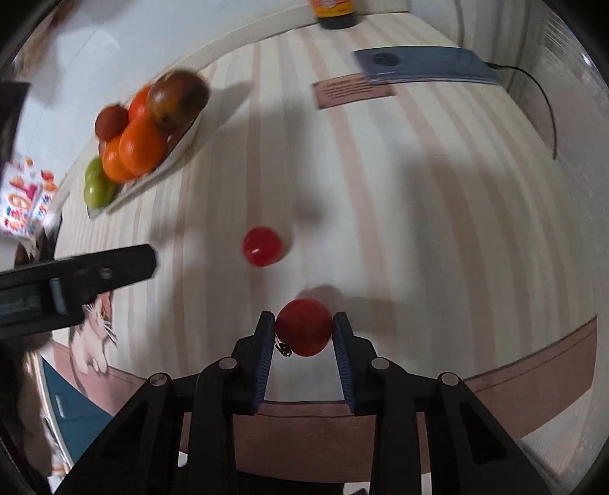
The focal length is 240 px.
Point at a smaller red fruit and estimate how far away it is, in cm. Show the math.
Pixel: (262, 246)
Edge pixels: (251, 229), (274, 264)
Size in the image = sqrt((274 - 251)**2 + (264 - 229)**2) = 42 px
Physical size ~ 2.9 cm
Distance = focal length * physical size / size in the image = 240 * 2.9 / 42 = 16.6 cm
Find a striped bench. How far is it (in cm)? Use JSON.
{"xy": [418, 228], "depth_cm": 13.8}
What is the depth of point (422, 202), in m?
0.14
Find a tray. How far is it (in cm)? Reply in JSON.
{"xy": [178, 153], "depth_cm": 22.3}
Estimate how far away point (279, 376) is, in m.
0.15
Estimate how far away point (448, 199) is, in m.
0.14
